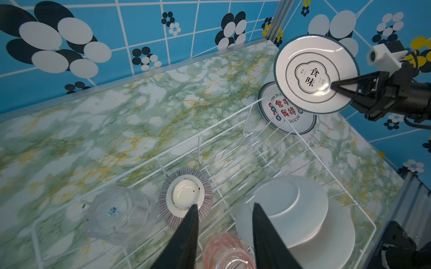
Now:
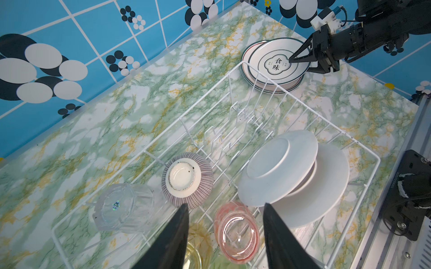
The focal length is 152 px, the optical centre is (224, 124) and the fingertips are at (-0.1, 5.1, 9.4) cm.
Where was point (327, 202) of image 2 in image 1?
[330, 264]
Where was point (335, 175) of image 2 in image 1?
[340, 237]
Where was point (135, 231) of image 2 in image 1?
[121, 243]
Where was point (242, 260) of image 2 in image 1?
out of view
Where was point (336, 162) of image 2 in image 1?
[341, 223]
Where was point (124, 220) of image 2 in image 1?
[118, 229]
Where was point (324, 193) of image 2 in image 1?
[329, 254]
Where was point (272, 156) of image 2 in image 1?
[280, 199]
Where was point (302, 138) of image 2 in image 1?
[313, 189]
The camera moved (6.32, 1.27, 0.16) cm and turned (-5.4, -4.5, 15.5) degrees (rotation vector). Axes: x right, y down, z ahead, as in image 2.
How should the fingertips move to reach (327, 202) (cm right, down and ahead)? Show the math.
In image 1: (330, 264)
Lens distortion: small
With the camera's turn undone = (330, 264) rotated by (5.4, 4.5, -15.5) degrees = (373, 214)
Parallax in x = 373 - 327 = 46 px
Pixels from centre = 373 - 224 = 149 px
Depth = (focal length · move right - pixels from centre · move ahead) / parallax = (152 · 6.32 - 149 · 0.16) / 46 = (960.64 - 23.84) / 46 = 936.8 / 46 = 20.4 cm
Right of the camera ≈ 13.9 cm
Down from the camera ≈ 9.9 cm
From the fingertips = (right, down, depth) - fingertips = (13.9, 9.9, 20.4) - (-0.1, 5.1, 9.4) = (14.0, 4.8, 11.0) cm
Would the fingertips close on that exact spot? no
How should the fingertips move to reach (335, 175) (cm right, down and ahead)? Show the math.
In image 1: (340, 237)
Lens distortion: small
With the camera's turn undone = (340, 237) rotated by (5.4, 4.5, -15.5) degrees = (378, 187)
Parallax in x = 378 - 335 = 43 px
Pixels from centre = 378 - 224 = 154 px
Depth = (focal length · move right - pixels from centre · move ahead) / parallax = (152 · 6.32 - 154 · 0.16) / 43 = (960.64 - 24.64) / 43 = 936 / 43 = 21.8 cm
Right of the camera ≈ 15.9 cm
Down from the camera ≈ 6.9 cm
From the fingertips = (right, down, depth) - fingertips = (15.9, 6.9, 21.8) - (-0.1, 5.1, 9.4) = (16.0, 1.8, 12.4) cm
Would the fingertips close on that exact spot? no
